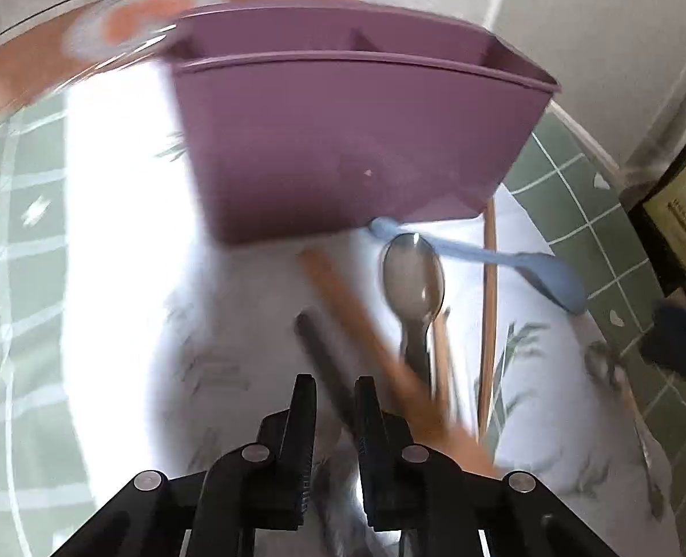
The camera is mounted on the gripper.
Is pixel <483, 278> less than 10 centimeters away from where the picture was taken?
No.

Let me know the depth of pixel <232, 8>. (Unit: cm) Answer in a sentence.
Relative to the camera, pixel <232, 8> sits at a depth of 13.1 centimeters.

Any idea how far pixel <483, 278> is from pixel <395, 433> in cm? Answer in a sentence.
The segment joining pixel <483, 278> and pixel <395, 433> has a length of 13.2 centimeters.

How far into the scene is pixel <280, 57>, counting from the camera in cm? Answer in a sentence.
The camera sees pixel <280, 57> at a depth of 9.8 centimeters.

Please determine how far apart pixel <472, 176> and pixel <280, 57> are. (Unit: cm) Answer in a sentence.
Measured point to point, pixel <472, 176> and pixel <280, 57> are 12.4 centimeters apart.

